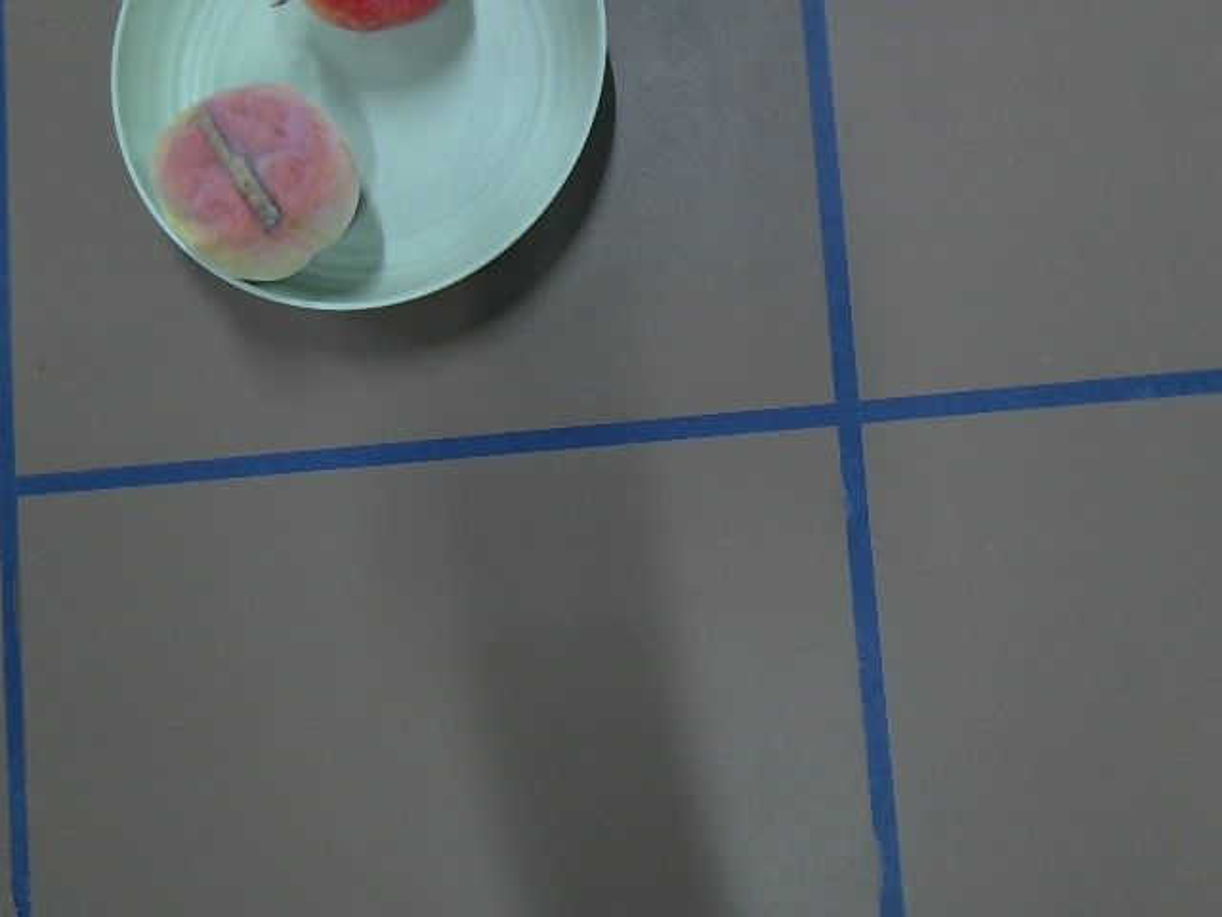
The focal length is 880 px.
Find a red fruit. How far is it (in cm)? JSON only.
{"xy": [256, 180], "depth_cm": 34.4}
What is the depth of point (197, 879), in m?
0.416
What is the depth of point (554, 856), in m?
0.397
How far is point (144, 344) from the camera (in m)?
0.427
